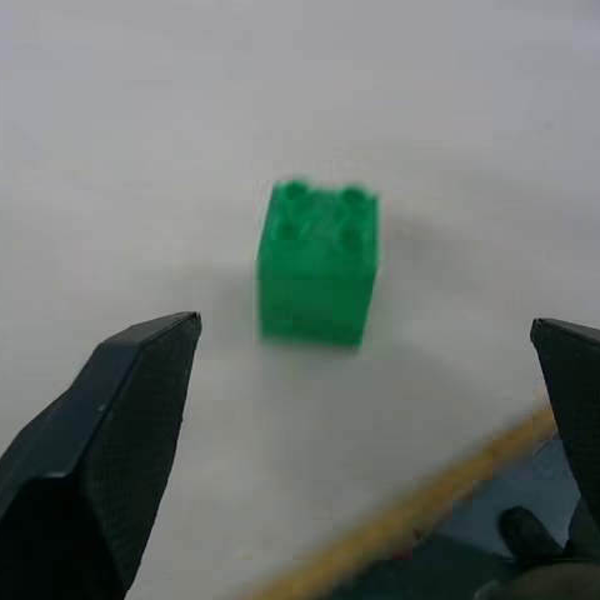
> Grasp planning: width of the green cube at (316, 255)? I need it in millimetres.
31 mm
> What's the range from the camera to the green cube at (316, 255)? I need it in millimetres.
126 mm
